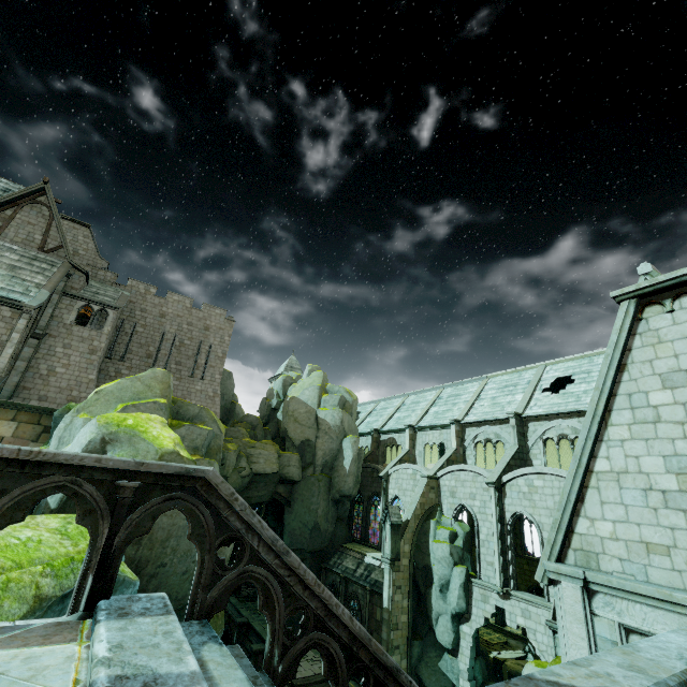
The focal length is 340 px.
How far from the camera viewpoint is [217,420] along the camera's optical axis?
75.2 ft

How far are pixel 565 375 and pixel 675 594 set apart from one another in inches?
1020

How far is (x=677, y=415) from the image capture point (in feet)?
22.6

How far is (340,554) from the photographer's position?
30828mm

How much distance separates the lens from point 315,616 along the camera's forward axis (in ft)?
12.6

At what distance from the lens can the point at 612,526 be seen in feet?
23.8

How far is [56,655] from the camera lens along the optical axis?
7.41 ft

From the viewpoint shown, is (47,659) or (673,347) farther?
(673,347)

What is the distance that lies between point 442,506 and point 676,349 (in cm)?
2367

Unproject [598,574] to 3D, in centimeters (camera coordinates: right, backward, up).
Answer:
(516, -695, -468)

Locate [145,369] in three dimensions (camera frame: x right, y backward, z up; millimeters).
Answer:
(-16819, -29172, -2233)

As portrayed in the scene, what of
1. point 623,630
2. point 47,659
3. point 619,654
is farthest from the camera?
point 623,630

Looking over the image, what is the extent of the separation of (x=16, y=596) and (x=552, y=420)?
94.5ft

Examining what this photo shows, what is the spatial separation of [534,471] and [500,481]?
8.10 feet

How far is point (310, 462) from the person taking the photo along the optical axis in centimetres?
3369

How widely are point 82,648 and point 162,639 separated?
54 centimetres

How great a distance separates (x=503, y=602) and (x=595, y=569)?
18378 millimetres

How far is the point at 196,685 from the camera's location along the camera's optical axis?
6.30 ft

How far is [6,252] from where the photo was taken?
2347 centimetres

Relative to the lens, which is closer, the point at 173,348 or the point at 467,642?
the point at 467,642

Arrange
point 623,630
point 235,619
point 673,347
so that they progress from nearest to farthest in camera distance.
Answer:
point 623,630, point 673,347, point 235,619

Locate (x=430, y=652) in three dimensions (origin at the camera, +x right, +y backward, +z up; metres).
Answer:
(5.86, -23.02, -20.68)

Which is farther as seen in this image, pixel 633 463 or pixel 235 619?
pixel 235 619
